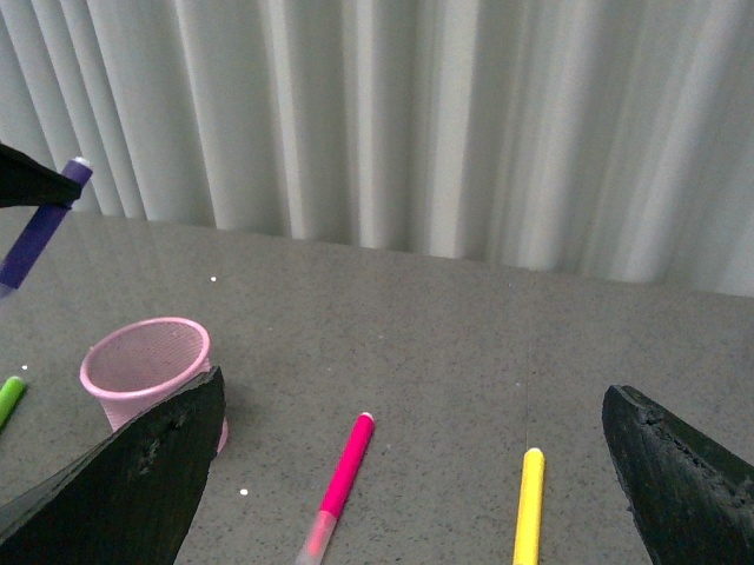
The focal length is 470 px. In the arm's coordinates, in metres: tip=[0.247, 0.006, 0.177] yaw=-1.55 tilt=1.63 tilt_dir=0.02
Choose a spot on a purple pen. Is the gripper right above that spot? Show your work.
Purple pen: at (48, 217)
Where the gripper would land: below the picture
Offset right in the picture ≈ -0.209 m
Offset up in the picture ≈ 0.193 m
Picture right, in the arm's axes = (cos(yaw), sin(yaw)) = (cos(-1.55), sin(-1.55)) = (0.021, -1.000)
Picture up, in the arm's axes = (-sin(yaw), cos(yaw)) = (1.000, 0.021)
Move = offset right × picture right + offset up × picture up = -0.209 × (0.021, -1.000) + 0.193 × (1.000, 0.021) = (0.189, 0.213) m
Target = tip + move = (0.247, 0.006) + (0.189, 0.213) = (0.436, 0.219) m
Distance to move = √(0.189² + 0.213²) = 0.285 m
Lined up (within 0.02 m)? 0.285 ≥ 0.02, so no
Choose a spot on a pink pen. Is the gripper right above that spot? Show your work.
Pink pen: at (338, 489)
Where the gripper would land: below the picture
Offset right in the picture ≈ -0.043 m
Offset up in the picture ≈ 0.162 m
Picture right, in the arm's axes = (cos(yaw), sin(yaw)) = (cos(-1.55), sin(-1.55)) = (0.021, -1.000)
Picture up, in the arm's axes = (-sin(yaw), cos(yaw)) = (1.000, 0.021)
Move = offset right × picture right + offset up × picture up = -0.043 × (0.021, -1.000) + 0.162 × (1.000, 0.021) = (0.161, 0.046) m
Target = tip + move = (0.247, 0.006) + (0.161, 0.046) = (0.408, 0.052) m
Distance to move = √(0.161² + 0.046²) = 0.167 m
Lined up (within 0.02 m)? 0.167 ≥ 0.02, so no
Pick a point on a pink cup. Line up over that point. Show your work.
Pink cup: at (150, 358)
Where the gripper would land: below the picture
Offset right in the picture ≈ -0.201 m
Offset up in the picture ≈ 0.240 m
Picture right, in the arm's axes = (cos(yaw), sin(yaw)) = (cos(-1.55), sin(-1.55)) = (0.021, -1.000)
Picture up, in the arm's axes = (-sin(yaw), cos(yaw)) = (1.000, 0.021)
Move = offset right × picture right + offset up × picture up = -0.201 × (0.021, -1.000) + 0.240 × (1.000, 0.021) = (0.236, 0.206) m
Target = tip + move = (0.247, 0.006) + (0.236, 0.206) = (0.483, 0.212) m
Distance to move = √(0.236² + 0.206²) = 0.313 m
Already lined up (within 0.02 m)? 0.313 ≥ 0.02, so no
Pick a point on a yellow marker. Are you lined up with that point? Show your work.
Yellow marker: at (533, 477)
Where the gripper would land: below the picture
Offset right in the picture ≈ 0.103 m
Offset up in the picture ≈ 0.171 m
Picture right, in the arm's axes = (cos(yaw), sin(yaw)) = (cos(-1.55), sin(-1.55)) = (0.021, -1.000)
Picture up, in the arm's axes = (-sin(yaw), cos(yaw)) = (1.000, 0.021)
Move = offset right × picture right + offset up × picture up = 0.103 × (0.021, -1.000) + 0.171 × (1.000, 0.021) = (0.173, -0.099) m
Target = tip + move = (0.247, 0.006) + (0.173, -0.099) = (0.420, -0.093) m
Distance to move = √(0.173² + (-0.099)²) = 0.199 m
Lined up (within 0.02 m)? 0.199 ≥ 0.02, so no
